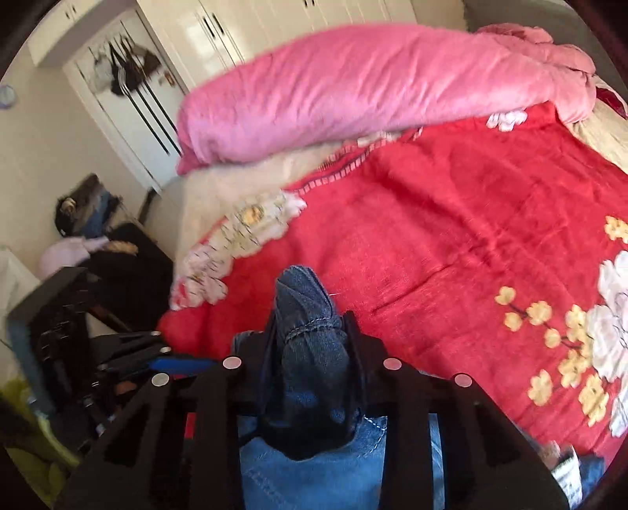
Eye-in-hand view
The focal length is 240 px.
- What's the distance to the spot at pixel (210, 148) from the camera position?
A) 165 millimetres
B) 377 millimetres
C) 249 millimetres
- B
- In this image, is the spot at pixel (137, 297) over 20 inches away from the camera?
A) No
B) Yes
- B
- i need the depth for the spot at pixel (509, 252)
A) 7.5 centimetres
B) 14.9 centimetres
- B
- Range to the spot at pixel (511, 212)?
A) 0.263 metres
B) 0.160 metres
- B
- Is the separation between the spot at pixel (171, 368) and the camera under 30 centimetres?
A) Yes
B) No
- A
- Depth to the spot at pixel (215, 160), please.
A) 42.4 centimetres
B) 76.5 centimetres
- A
